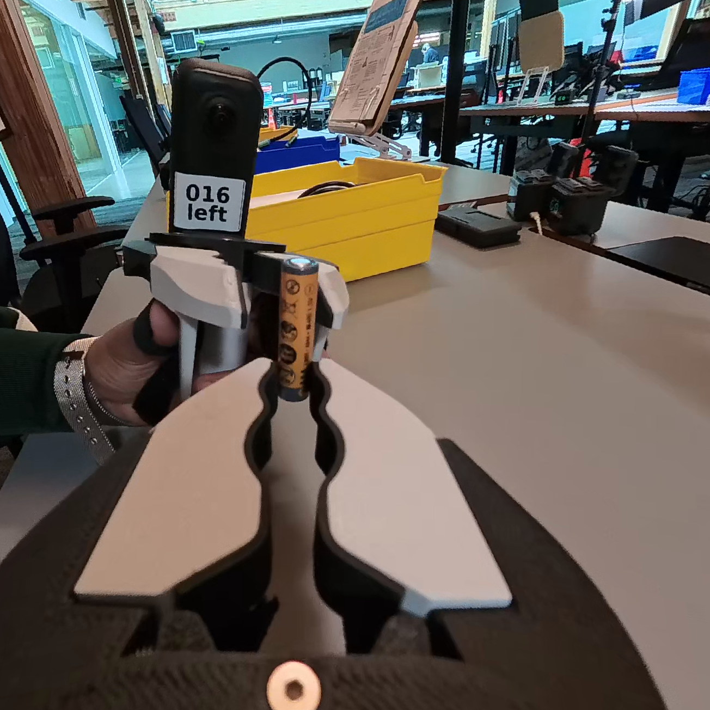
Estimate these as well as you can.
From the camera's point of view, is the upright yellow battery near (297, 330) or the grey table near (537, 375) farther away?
That's the grey table.
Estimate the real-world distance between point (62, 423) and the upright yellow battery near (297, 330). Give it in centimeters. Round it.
It's about 23 cm.
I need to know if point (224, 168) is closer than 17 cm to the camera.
no
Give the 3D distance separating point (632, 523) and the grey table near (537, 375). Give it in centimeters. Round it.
Just about 13 cm.
